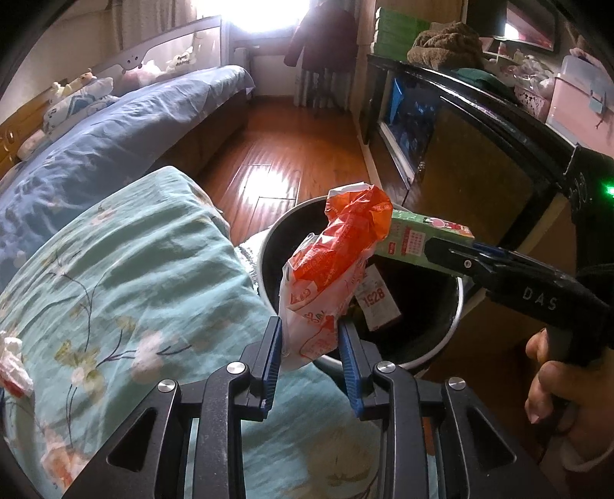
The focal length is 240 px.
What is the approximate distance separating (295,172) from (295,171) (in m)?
0.018

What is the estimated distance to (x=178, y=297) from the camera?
0.522ft

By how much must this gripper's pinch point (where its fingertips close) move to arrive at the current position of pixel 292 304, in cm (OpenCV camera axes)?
(-0.8, -1.5, -1.7)

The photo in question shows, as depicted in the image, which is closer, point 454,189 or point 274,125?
point 454,189

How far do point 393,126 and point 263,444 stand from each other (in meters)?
1.031

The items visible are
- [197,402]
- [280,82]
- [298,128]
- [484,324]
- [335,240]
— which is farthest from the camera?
[280,82]

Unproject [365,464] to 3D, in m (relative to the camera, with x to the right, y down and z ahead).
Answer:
(0.032, 0.118, 0.099)

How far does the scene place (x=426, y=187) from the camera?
0.488m

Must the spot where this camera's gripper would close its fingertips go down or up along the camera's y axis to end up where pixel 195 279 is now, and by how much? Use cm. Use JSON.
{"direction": "up", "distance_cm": 2.2}

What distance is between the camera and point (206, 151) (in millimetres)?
1017

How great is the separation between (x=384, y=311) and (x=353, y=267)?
0.625ft

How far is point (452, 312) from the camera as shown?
19.1 cm

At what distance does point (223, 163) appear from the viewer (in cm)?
117.0

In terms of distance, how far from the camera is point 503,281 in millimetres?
88

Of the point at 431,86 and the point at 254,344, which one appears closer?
the point at 254,344

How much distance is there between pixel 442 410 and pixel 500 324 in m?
0.467

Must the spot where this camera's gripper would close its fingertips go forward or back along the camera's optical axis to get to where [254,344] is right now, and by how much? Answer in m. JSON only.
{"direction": "back", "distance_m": 0.034}

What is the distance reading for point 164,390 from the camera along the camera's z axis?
6.0 cm

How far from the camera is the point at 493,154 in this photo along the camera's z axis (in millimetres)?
254

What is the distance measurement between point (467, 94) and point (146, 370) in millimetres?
570

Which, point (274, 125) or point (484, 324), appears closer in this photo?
point (484, 324)

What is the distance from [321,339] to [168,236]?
16.7cm

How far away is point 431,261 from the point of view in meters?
0.154

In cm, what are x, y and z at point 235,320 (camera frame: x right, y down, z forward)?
(-5.1, 3.8, 15.2)

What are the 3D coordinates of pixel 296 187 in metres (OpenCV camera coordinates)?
(-0.064, -0.354, 1.061)

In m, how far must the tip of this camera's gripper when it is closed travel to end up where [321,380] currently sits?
0.039

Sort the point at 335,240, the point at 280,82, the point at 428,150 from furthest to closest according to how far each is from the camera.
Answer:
the point at 280,82
the point at 428,150
the point at 335,240
